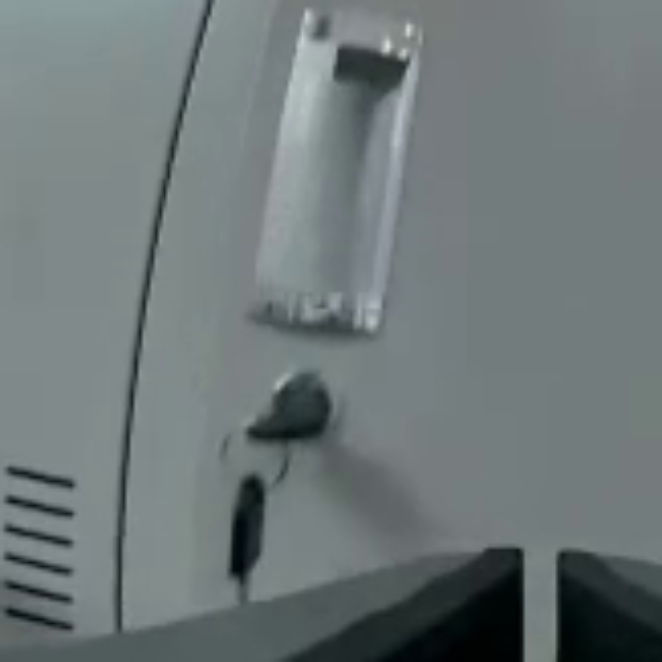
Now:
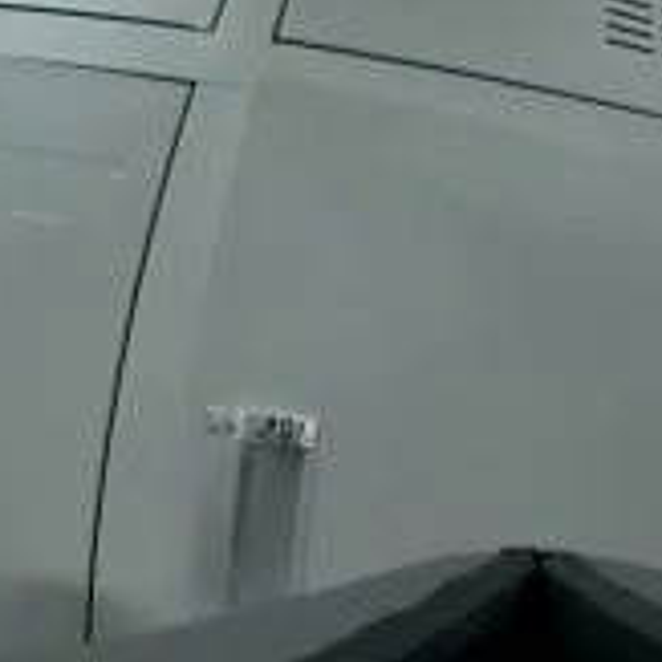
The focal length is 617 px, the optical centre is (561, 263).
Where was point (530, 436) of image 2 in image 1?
[656, 79]
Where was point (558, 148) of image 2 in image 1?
out of view
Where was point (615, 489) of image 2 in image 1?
out of view
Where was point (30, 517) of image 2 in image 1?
[89, 169]
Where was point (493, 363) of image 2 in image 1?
[614, 2]
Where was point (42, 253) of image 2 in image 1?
out of view
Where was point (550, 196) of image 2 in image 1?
out of view
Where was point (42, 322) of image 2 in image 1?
out of view
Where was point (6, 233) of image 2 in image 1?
out of view
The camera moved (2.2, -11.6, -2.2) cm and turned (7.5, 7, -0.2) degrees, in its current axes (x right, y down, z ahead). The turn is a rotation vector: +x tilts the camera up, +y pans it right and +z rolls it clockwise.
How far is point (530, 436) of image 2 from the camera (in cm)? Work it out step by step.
Same point in image 1: (656, 79)
Lens distortion: small
Corrected for the turn = (656, 79) rotated by (-7.5, -7, 0.2) degrees = (579, 166)
Parallax in y = 166 - 436 = -270 px
Pixels from centre = 166 - 263 = -97 px
Depth = (focal length · move down - pixels from centre · move ahead) / parallax = (617 · (-11.6) - (-97) · (-2.2)) / (-270) = (-7157.2 - 213.4) / (-270) = -7370.6 / (-270) = 27.3 cm
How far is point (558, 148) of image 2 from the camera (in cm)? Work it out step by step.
Same point in image 1: out of view, so can't triangulate
Depth by eye ≈ 31.0 cm
